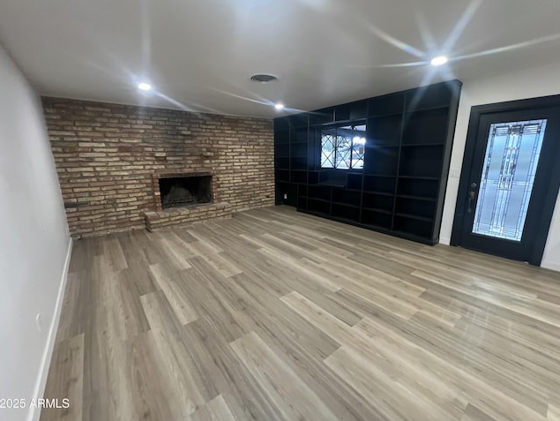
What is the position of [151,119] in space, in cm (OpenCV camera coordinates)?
(-237, -168, 429)

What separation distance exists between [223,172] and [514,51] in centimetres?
479

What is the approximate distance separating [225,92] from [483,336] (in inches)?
157

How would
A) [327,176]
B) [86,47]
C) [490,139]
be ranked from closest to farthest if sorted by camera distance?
[86,47] → [490,139] → [327,176]

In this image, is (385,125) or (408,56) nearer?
(408,56)

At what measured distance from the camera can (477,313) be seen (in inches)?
78.6

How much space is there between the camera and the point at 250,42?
2.02 meters

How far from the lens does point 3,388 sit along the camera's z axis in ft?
3.29

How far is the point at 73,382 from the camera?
1417mm

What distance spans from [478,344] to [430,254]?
5.43ft

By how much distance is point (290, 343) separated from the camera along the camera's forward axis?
1.71 m

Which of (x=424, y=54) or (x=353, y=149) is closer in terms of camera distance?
(x=424, y=54)

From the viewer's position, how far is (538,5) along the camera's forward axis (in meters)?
1.55

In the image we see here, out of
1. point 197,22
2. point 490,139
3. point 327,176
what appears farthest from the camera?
point 327,176

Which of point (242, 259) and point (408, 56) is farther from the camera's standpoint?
point (242, 259)

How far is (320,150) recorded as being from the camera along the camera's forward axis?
5.12m

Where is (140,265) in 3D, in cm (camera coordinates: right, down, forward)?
(-176, 69, 294)

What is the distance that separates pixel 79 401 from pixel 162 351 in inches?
17.9

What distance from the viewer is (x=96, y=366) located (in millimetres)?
1523

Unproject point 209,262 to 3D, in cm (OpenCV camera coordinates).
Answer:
(-91, 67, 299)

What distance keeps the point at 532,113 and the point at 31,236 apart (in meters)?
5.04

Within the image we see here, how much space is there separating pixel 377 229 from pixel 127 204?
457cm

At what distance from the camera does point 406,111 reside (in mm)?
3533
